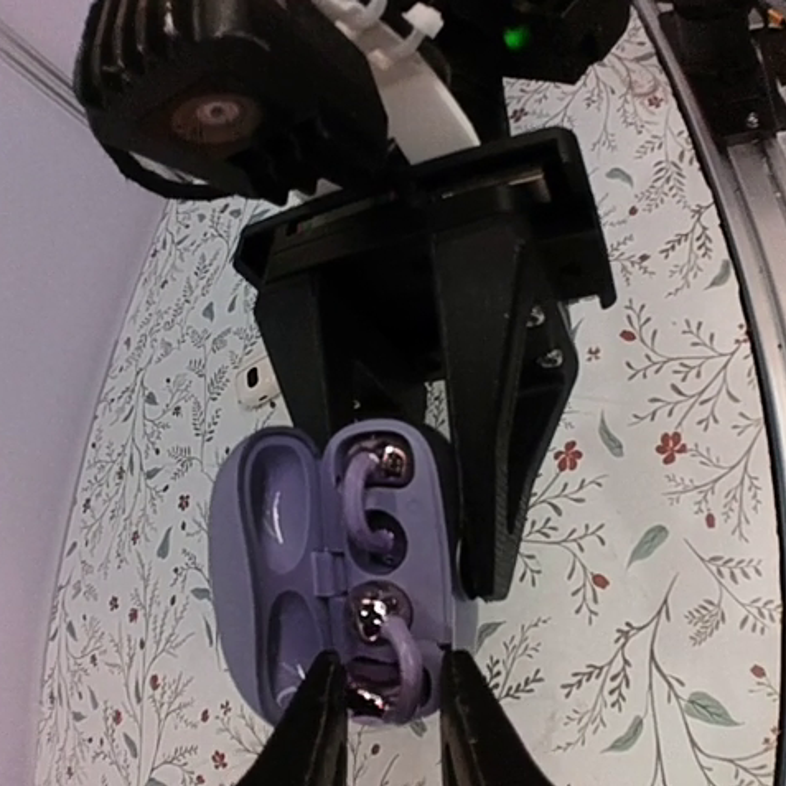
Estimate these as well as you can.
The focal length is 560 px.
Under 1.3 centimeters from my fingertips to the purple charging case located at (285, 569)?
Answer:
No
